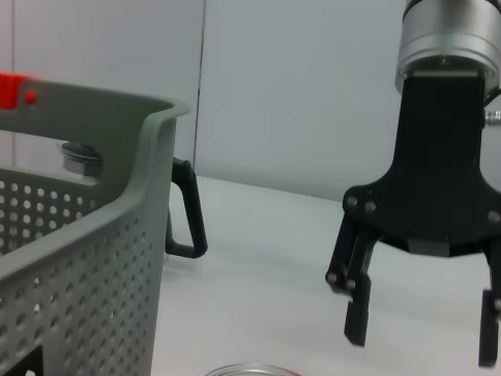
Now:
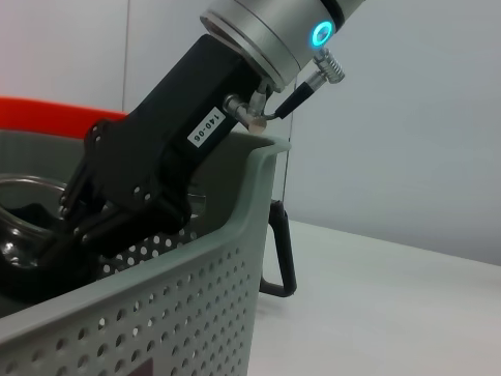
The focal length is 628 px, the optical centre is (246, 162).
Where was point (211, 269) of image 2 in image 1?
[108, 244]
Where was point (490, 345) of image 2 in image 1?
[393, 292]
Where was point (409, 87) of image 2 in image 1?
[315, 41]
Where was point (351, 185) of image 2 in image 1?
[261, 141]
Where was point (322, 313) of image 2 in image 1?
[233, 271]
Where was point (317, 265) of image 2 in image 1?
[228, 223]
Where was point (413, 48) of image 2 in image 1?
[318, 0]
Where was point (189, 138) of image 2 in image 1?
moved
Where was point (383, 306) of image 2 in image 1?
[293, 260]
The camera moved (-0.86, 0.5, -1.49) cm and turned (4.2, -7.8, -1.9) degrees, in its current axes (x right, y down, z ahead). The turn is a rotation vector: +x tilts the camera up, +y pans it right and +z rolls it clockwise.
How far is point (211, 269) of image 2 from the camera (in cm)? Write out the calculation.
In image 1: (108, 244)
Lens distortion: small
Without the rotation = (108, 244) rotated by (-4.2, 7.8, 1.9) degrees = (191, 286)
Parallax in x = 191 - 211 = -20 px
Pixels from centre = 191 - 246 = -55 px
Depth = (focal length * move right - pixels from centre * move ahead) / parallax = (628 * (-0.86) - (-55) * (-1.49)) / (-20) = (-540.08 - 81.95) / (-20) = -622.03 / (-20) = 31.1 cm
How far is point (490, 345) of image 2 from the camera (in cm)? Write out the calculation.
In image 1: (393, 292)
Lens distortion: small
Without the rotation = (393, 292) rotated by (-4.2, 7.8, 1.9) degrees = (485, 354)
Parallax in y = 354 - 345 = 9 px, too small to triangulate
Depth by eye: about 59.0 cm
